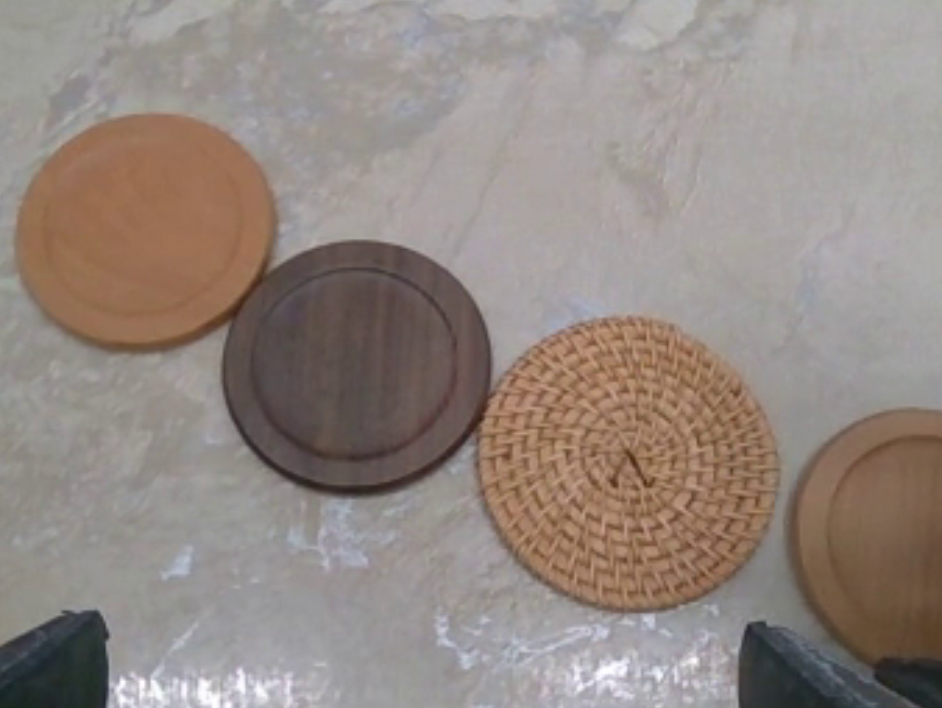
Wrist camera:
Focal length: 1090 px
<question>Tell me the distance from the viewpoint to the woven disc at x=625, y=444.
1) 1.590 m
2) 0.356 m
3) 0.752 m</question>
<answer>2) 0.356 m</answer>
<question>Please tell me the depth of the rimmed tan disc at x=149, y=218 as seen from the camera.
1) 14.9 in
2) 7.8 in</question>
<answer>1) 14.9 in</answer>
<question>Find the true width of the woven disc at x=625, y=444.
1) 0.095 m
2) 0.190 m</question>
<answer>1) 0.095 m</answer>
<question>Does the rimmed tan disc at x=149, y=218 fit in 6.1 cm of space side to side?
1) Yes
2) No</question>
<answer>2) No</answer>
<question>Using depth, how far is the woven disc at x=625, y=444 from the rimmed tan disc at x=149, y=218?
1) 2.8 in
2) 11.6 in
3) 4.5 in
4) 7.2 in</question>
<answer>4) 7.2 in</answer>
